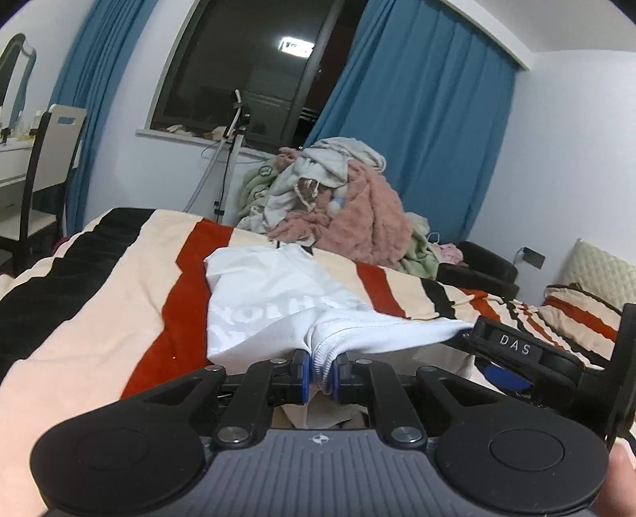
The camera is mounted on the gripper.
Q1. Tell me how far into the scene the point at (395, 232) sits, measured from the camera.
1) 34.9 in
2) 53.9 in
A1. 2) 53.9 in

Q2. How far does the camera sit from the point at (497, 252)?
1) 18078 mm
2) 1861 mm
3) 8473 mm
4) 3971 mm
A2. 2) 1861 mm

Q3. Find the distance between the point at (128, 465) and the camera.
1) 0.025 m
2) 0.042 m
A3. 2) 0.042 m

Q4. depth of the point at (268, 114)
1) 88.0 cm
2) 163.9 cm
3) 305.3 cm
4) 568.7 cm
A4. 2) 163.9 cm

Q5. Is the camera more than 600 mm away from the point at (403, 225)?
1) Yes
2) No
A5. 1) Yes

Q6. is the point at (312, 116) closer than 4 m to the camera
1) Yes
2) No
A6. 1) Yes

